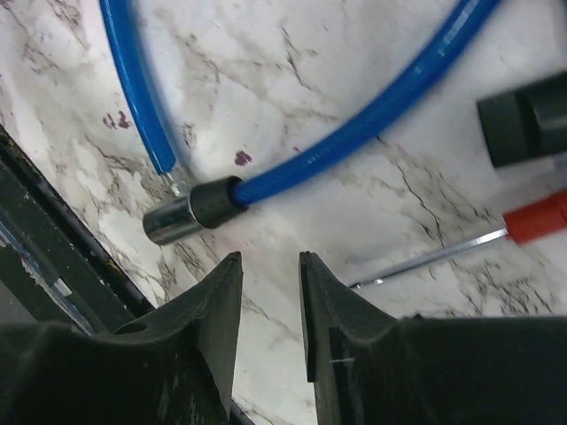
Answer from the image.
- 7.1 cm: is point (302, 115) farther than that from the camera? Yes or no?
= Yes.
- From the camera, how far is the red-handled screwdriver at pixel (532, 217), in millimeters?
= 120
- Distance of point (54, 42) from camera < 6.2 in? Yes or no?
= No.
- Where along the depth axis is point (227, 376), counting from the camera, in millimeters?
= 115
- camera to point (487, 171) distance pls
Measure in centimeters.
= 14
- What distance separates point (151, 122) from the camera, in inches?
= 7
